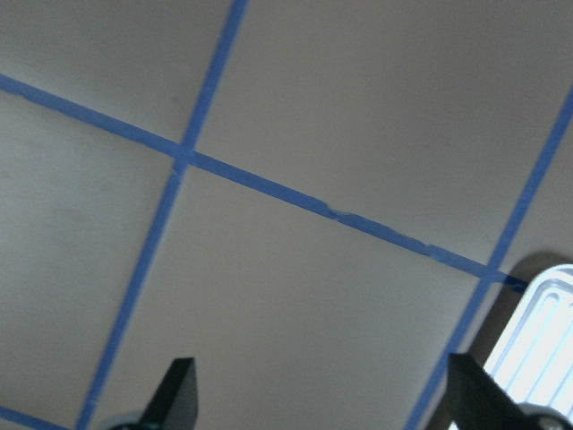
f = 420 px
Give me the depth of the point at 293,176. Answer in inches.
11.6 in

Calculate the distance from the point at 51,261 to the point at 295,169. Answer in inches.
7.4 in

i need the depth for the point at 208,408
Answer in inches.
12.8 in

